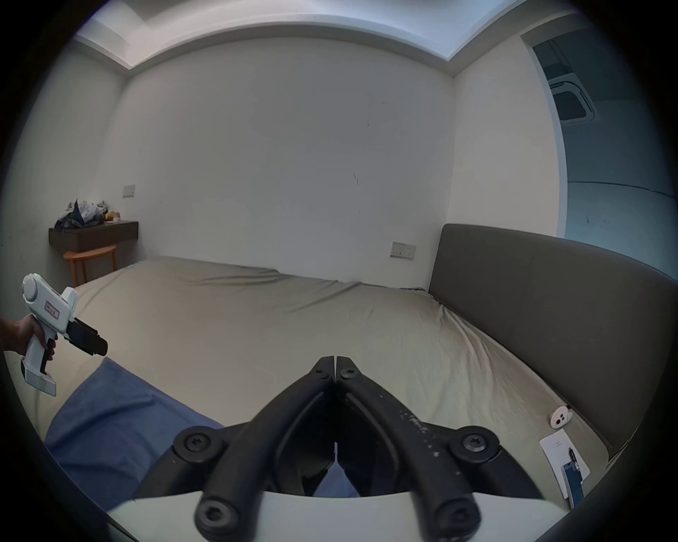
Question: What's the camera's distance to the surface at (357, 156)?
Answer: 1107 mm

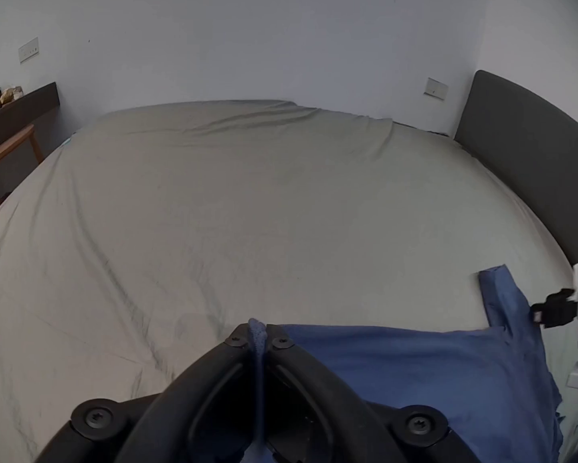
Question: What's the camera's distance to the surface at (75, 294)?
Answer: 216 mm

